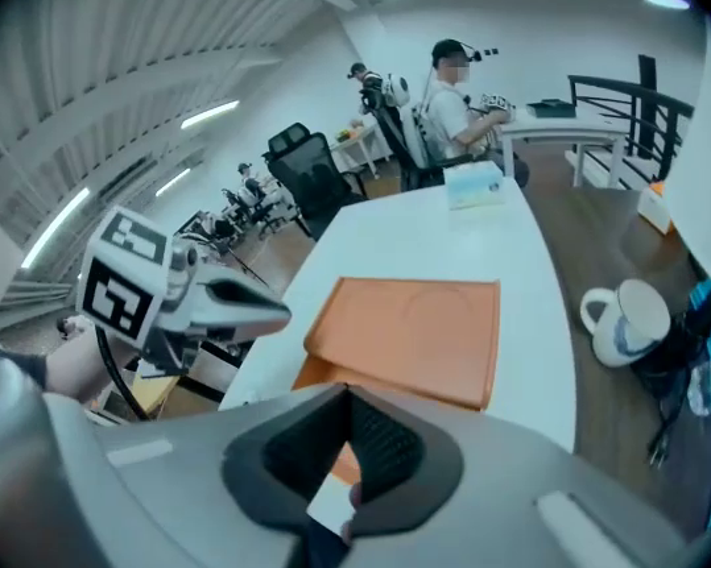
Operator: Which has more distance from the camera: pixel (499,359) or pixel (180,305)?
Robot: Pixel (499,359)
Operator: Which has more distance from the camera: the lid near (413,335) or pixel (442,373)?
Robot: The lid near (413,335)
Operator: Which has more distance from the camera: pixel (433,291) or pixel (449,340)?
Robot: Pixel (433,291)
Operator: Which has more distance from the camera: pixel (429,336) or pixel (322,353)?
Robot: Pixel (322,353)
